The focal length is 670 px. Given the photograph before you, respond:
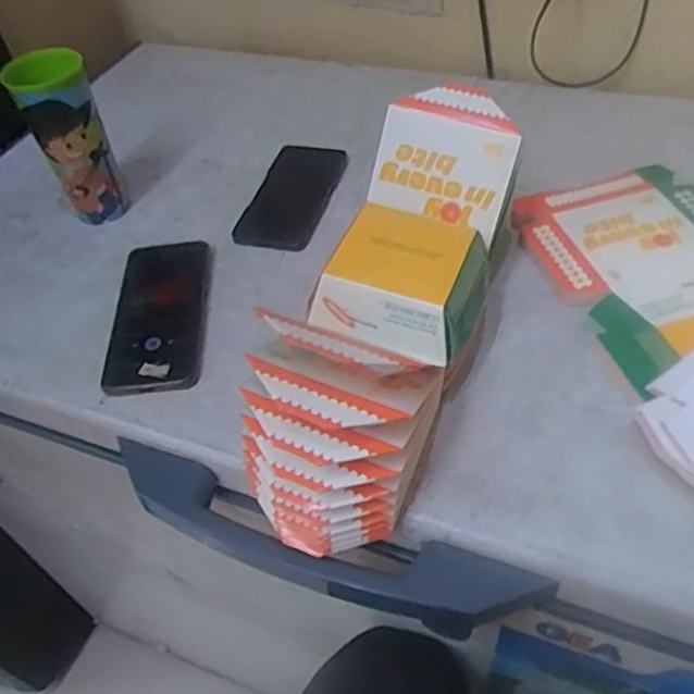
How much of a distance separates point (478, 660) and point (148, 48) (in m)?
0.830

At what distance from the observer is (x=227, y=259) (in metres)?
0.634

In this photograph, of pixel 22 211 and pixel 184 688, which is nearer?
pixel 22 211

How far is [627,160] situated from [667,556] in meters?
0.434

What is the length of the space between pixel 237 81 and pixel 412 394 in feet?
2.028

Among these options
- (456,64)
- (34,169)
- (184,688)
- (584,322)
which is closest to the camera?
(584,322)

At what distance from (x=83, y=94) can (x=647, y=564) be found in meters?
0.589

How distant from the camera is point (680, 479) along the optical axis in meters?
0.453

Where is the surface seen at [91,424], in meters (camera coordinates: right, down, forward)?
(-0.209, 0.064, 0.549)

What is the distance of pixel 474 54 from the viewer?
2.815ft

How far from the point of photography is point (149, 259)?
624 millimetres

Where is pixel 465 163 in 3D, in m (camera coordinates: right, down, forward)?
(0.092, -0.142, 0.520)

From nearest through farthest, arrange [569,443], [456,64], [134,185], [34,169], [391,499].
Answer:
1. [391,499]
2. [569,443]
3. [134,185]
4. [34,169]
5. [456,64]

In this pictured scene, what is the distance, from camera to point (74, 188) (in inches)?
25.64

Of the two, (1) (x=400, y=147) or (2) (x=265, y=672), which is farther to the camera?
(2) (x=265, y=672)

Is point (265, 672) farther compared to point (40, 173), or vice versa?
point (265, 672)

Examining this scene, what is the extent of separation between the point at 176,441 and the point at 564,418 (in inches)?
11.68

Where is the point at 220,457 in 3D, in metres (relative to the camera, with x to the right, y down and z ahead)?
(-0.097, 0.085, 0.513)

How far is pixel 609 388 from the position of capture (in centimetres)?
50.5

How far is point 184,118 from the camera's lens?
2.675 feet

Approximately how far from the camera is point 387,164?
21.17 inches

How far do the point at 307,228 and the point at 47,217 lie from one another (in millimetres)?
293

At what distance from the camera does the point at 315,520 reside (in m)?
0.419
